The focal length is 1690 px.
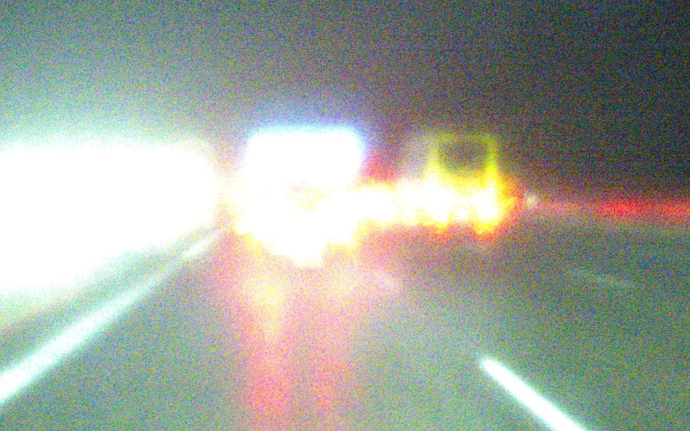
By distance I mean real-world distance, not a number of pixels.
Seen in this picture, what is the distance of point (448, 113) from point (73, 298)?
47600mm

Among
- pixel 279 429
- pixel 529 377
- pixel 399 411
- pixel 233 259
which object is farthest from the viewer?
pixel 233 259

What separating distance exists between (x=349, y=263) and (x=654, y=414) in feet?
56.3

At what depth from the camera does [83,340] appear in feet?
55.6

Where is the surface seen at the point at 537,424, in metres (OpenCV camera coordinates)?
(1.34, 1.44, 11.79)

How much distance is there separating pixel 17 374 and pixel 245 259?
15.3m

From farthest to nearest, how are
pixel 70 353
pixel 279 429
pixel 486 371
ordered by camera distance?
pixel 70 353 → pixel 486 371 → pixel 279 429

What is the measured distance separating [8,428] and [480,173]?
59.4 metres

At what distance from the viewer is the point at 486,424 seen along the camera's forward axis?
11.3m

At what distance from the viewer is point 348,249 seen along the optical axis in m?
29.1

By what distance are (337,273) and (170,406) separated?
57.5ft

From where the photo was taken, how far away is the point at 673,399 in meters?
12.6

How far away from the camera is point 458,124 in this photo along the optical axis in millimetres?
69611

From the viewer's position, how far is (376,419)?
36.3ft

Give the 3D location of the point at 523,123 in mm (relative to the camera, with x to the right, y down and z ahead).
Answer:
(7339, -3747, 69826)

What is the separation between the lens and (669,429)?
10.9 metres

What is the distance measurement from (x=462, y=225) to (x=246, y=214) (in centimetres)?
4130

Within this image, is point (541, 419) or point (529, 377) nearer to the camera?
point (541, 419)

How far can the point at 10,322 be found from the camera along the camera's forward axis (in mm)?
17772

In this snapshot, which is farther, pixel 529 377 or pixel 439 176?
pixel 439 176

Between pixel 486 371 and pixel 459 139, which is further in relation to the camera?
pixel 459 139

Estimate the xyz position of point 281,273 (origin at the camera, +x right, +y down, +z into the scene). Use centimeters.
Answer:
(-109, 99, 2887)

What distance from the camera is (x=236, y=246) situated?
94.6ft
